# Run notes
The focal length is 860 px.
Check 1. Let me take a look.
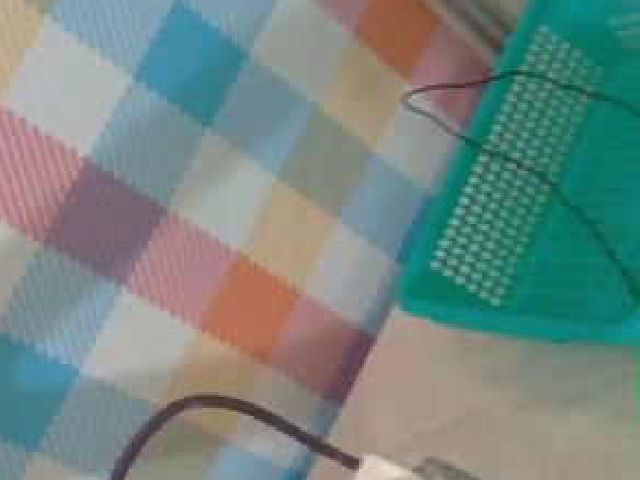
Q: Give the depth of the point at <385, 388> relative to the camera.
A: about 33.5in
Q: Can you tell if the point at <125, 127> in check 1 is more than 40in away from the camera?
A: nope
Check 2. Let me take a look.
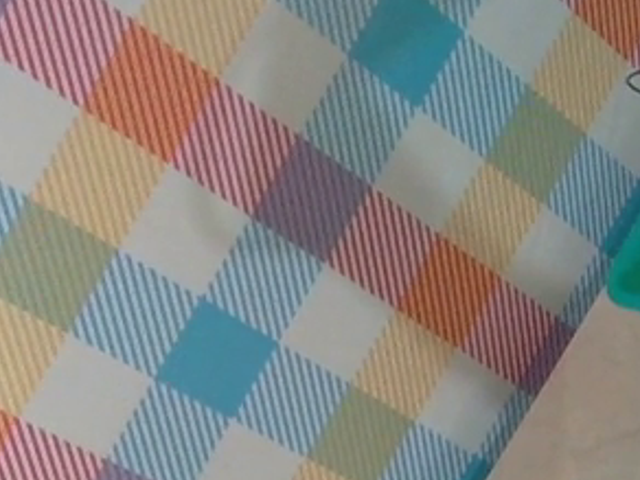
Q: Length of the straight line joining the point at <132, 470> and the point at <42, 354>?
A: about 5.4in
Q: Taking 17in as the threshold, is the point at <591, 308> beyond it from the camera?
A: yep
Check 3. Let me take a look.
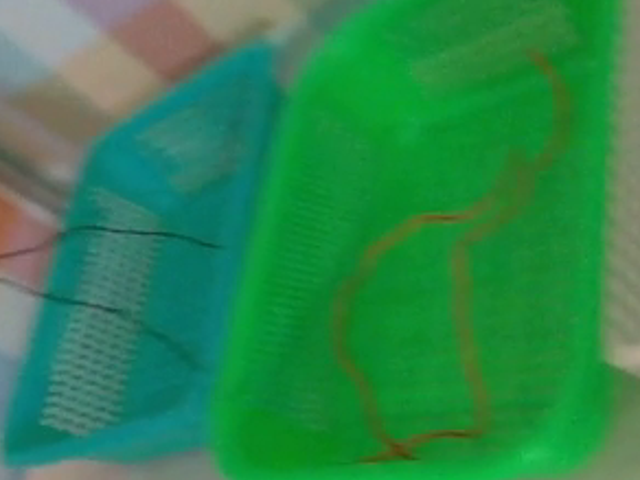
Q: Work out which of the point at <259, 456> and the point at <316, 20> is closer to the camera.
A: the point at <259, 456>
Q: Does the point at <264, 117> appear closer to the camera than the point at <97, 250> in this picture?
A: yep
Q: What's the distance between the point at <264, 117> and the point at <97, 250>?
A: about 9.6in
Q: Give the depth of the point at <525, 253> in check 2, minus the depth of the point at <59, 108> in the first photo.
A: 4.8in
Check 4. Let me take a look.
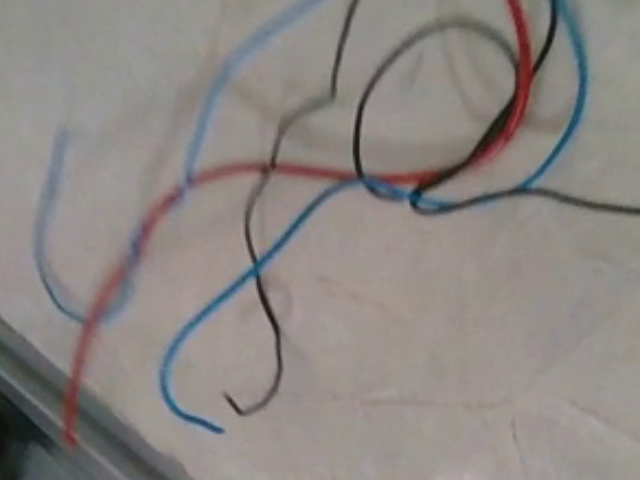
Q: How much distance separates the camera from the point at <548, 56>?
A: about 9.5in
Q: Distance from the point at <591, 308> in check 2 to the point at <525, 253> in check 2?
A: about 3.5in
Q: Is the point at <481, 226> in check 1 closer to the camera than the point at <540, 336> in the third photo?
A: nope
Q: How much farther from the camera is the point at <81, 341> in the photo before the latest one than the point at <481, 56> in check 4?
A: 20.7in
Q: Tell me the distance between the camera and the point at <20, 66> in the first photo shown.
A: about 30.2in
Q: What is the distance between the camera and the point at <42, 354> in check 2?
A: about 29.8in
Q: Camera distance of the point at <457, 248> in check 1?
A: about 29.7in
